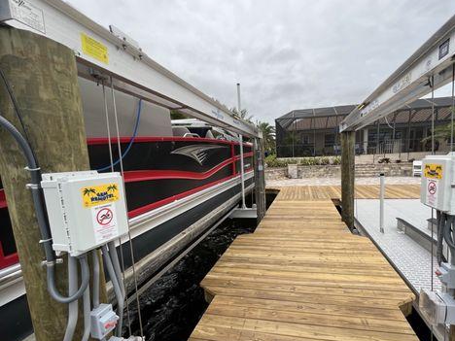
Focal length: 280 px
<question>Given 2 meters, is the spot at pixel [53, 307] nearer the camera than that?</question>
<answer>Yes.</answer>
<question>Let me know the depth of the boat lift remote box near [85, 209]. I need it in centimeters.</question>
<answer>Its depth is about 111.0 centimeters.</answer>
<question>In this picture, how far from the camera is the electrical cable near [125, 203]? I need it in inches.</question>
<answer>It's roughly 59.7 inches from the lens.</answer>
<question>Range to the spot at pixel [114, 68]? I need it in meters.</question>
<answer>I'd estimate 1.547 meters.</answer>
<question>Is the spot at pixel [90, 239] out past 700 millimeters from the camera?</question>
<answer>Yes.</answer>
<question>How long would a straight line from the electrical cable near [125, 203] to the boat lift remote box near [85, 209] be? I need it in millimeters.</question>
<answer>Approximately 407 millimeters.</answer>
